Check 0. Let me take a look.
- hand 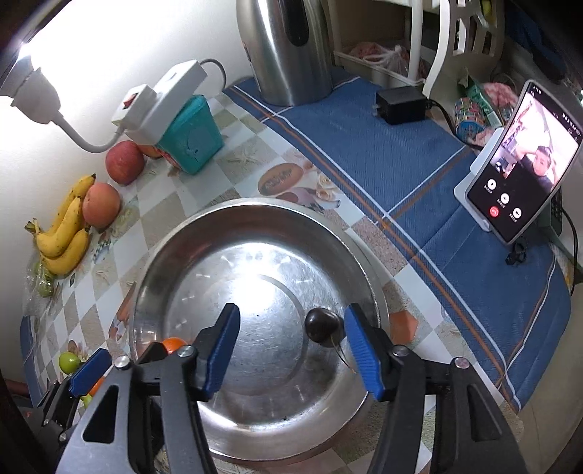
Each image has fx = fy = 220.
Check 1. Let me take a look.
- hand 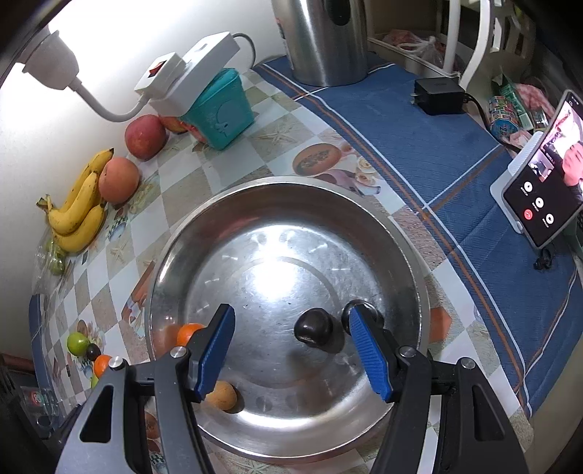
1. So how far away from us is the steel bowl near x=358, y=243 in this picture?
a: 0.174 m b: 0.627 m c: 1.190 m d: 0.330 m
a
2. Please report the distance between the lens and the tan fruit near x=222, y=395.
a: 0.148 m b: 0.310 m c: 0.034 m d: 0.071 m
a
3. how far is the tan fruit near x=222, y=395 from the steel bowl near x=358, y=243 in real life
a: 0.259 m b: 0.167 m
b
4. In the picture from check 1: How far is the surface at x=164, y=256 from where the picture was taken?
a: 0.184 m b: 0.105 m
a
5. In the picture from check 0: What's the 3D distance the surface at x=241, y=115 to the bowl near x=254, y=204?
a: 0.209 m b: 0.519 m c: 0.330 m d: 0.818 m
a
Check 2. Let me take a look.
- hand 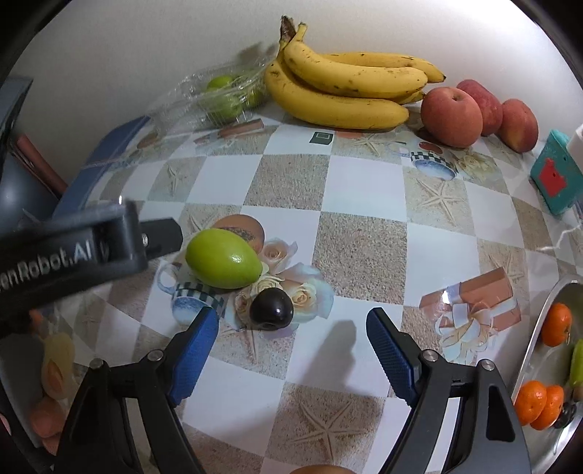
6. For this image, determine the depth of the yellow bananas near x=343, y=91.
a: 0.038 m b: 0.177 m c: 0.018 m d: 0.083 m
b
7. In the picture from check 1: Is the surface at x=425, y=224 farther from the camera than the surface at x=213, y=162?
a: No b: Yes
a
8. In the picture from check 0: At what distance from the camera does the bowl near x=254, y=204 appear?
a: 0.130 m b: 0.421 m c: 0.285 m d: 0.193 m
d
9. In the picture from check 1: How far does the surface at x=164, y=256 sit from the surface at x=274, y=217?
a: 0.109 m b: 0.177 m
a
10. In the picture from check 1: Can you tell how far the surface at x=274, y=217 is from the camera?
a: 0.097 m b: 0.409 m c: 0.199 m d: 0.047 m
c
